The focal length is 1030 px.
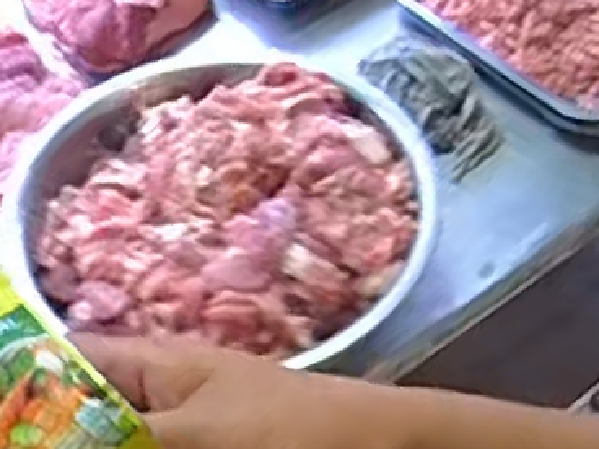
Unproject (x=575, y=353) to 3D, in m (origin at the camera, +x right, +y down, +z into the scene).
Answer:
(0.484, 0.228, 1.858)

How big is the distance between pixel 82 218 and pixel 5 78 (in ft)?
0.90

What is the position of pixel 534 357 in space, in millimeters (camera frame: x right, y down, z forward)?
(416, 235, 1866)

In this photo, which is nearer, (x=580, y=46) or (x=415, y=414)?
(x=415, y=414)

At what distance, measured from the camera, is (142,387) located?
35.5cm

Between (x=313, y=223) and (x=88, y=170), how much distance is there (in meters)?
0.27

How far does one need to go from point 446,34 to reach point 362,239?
15.79 inches

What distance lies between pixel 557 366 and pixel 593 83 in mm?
884

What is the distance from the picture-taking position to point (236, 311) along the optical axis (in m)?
0.79

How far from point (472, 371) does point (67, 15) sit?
3.349 ft

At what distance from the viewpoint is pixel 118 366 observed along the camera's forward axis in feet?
1.17

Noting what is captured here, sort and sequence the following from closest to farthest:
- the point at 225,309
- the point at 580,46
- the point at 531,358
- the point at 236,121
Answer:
the point at 225,309 < the point at 236,121 < the point at 580,46 < the point at 531,358

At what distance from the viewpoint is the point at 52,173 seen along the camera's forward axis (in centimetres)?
98.0

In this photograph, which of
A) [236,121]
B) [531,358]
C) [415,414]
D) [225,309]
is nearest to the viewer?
[415,414]

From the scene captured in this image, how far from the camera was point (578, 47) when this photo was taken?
1.09 m

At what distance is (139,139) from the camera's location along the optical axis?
972mm

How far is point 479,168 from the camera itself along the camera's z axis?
105.0 centimetres

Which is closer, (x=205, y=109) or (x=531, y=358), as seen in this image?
(x=205, y=109)

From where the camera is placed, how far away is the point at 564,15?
43.44 inches

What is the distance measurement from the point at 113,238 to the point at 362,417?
1.741 feet

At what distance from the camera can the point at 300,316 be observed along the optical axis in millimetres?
809

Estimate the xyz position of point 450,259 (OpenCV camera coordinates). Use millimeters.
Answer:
(139, 32, 968)
